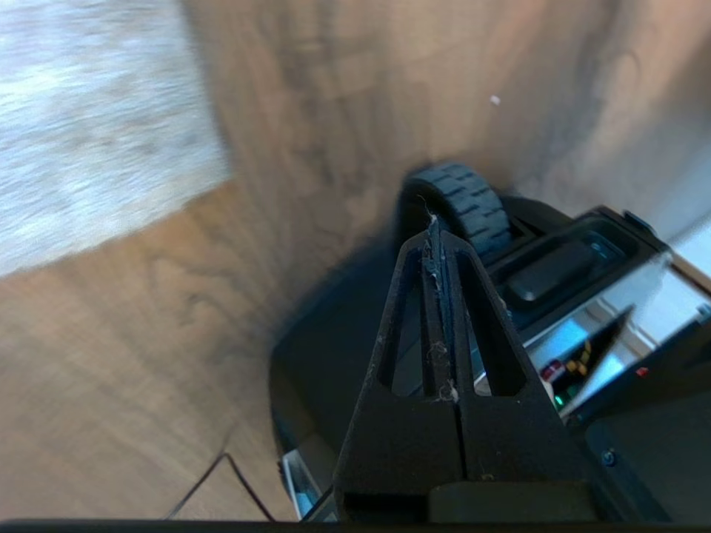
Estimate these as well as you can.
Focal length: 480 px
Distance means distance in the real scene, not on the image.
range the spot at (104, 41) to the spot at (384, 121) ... 26.1 cm
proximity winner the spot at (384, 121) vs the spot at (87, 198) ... the spot at (87, 198)
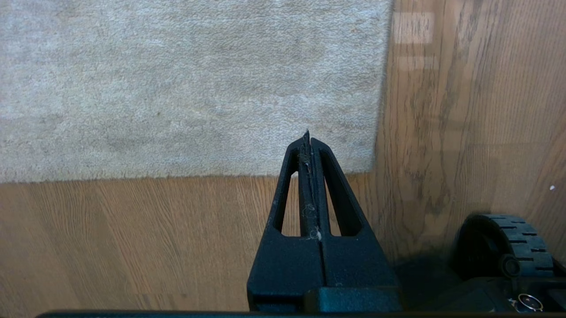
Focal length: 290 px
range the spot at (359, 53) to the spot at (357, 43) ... 1.4 cm
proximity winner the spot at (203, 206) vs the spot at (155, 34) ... the spot at (155, 34)
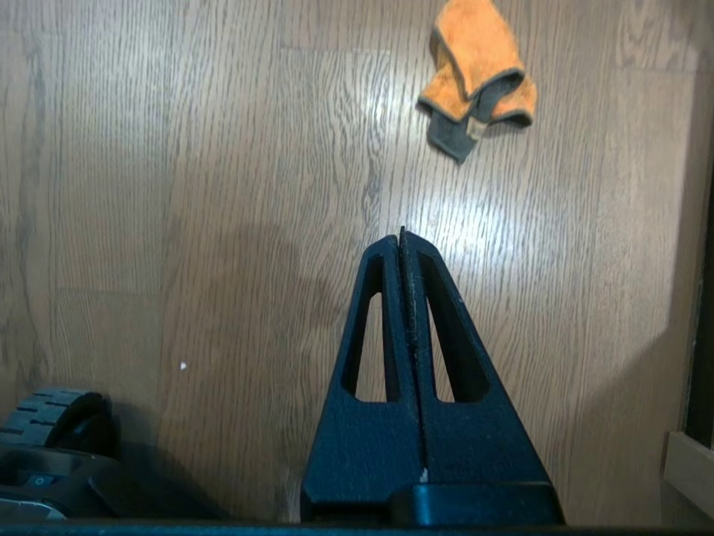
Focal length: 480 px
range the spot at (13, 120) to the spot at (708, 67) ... 83.6 cm
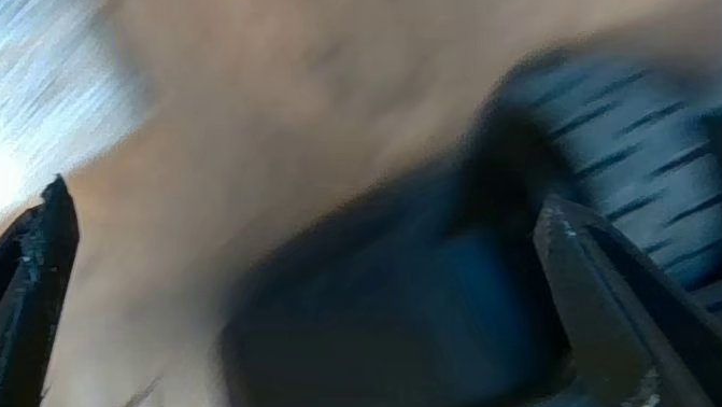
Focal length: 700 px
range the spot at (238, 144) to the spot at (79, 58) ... 14.1 cm
